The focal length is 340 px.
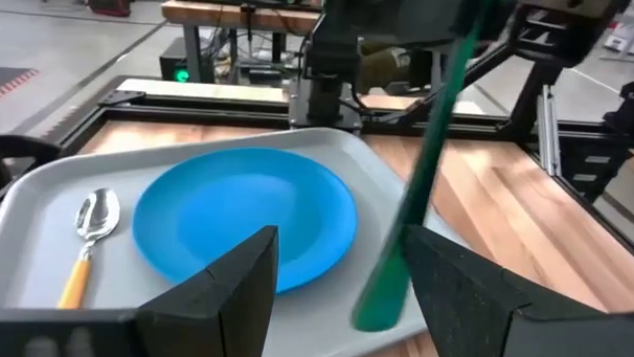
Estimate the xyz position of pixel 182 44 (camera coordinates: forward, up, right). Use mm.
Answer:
(2107, 834, -838)

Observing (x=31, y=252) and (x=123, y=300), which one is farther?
(x=31, y=252)

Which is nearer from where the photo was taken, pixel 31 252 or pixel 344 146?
pixel 31 252

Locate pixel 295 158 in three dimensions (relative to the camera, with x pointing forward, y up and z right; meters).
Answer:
(0.482, 0.028, -0.030)

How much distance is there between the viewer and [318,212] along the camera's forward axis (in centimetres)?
41.9

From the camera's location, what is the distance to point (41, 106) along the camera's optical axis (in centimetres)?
228.6

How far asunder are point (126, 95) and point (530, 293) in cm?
68.1

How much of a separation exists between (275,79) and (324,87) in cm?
204.2

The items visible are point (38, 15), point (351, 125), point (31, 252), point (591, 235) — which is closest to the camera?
point (31, 252)

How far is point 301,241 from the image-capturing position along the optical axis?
1.247ft

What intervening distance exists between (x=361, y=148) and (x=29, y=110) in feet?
8.676

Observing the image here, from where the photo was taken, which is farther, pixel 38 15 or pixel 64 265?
pixel 38 15

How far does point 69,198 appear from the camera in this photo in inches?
15.88

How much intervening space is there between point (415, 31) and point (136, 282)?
12.77 inches

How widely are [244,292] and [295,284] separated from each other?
25.5 centimetres

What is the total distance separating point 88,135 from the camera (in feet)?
1.674

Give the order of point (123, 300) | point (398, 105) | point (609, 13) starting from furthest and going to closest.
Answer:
1. point (398, 105)
2. point (123, 300)
3. point (609, 13)

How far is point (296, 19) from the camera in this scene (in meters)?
1.411

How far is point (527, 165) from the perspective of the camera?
0.572 meters

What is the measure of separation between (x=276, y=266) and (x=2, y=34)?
4.712 meters

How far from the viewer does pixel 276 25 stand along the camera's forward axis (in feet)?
4.686

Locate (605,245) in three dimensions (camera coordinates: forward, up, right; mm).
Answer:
(423, -85, 364)

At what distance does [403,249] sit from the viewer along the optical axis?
0.113 meters
